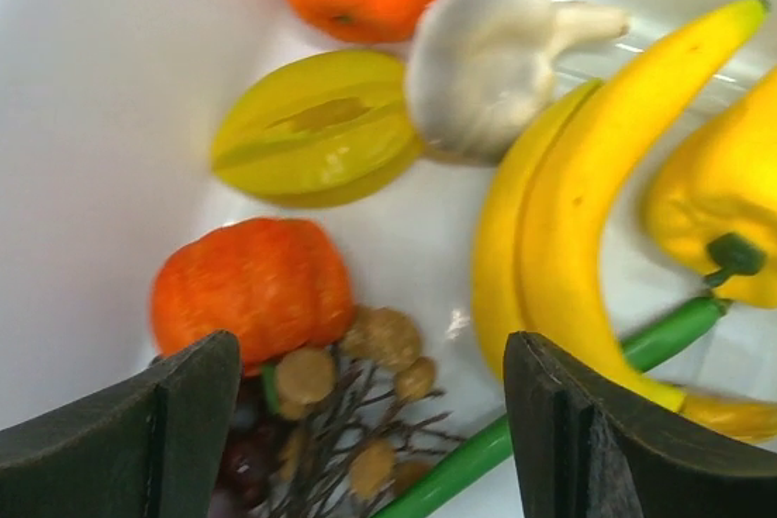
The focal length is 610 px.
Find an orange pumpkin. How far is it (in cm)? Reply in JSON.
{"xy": [251, 289], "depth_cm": 21.3}
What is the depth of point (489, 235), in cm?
22.3
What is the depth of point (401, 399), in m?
0.254
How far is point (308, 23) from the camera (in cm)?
26.5
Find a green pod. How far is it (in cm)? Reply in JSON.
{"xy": [480, 451], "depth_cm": 25.0}
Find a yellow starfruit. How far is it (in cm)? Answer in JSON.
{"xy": [313, 125], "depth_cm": 24.3}
